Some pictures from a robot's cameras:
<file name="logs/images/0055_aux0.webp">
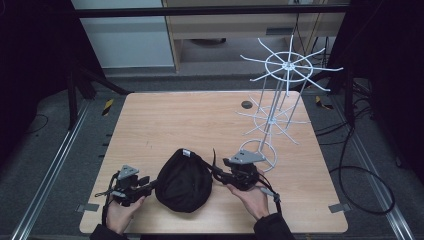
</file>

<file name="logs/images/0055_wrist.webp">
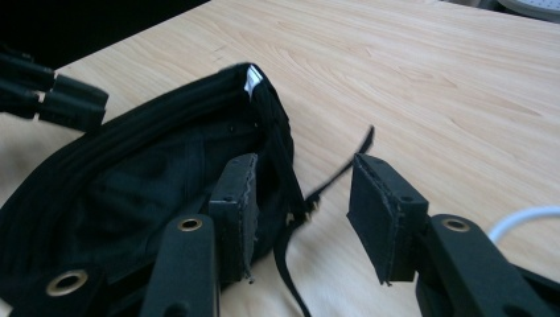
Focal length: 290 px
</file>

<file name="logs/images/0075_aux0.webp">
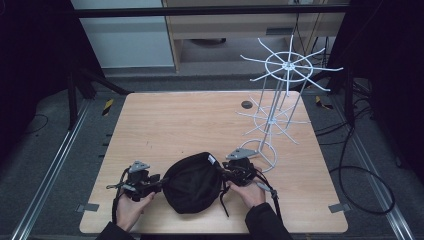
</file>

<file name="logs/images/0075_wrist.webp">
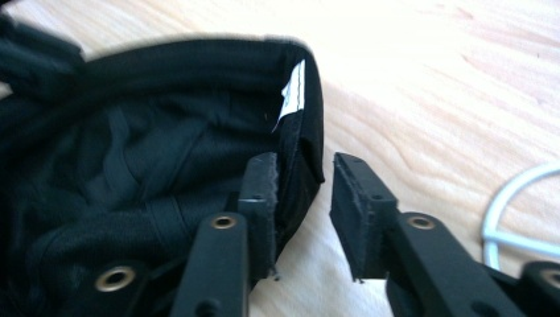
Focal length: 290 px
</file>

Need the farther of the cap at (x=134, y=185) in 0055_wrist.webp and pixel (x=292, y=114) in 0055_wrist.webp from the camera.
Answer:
Farther: pixel (x=292, y=114) in 0055_wrist.webp
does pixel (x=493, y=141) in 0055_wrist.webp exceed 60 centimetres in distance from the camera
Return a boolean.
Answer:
false
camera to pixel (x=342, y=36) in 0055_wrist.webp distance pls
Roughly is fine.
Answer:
37 centimetres from the camera.
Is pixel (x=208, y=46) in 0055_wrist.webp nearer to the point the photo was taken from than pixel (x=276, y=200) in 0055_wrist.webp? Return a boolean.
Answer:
false
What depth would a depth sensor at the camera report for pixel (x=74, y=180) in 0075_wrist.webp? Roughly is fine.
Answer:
Roughly 18 centimetres.
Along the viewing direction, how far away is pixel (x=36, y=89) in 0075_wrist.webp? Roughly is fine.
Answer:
Around 17 centimetres.
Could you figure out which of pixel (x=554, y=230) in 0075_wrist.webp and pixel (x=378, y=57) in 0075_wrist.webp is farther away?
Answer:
Pixel (x=378, y=57) in 0075_wrist.webp is the more distant one.
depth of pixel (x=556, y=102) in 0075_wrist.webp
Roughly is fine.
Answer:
Estimated at 18 centimetres.
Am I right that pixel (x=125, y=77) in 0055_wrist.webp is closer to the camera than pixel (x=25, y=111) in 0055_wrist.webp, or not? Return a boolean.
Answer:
false
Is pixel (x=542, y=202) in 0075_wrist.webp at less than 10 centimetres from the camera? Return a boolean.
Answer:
false
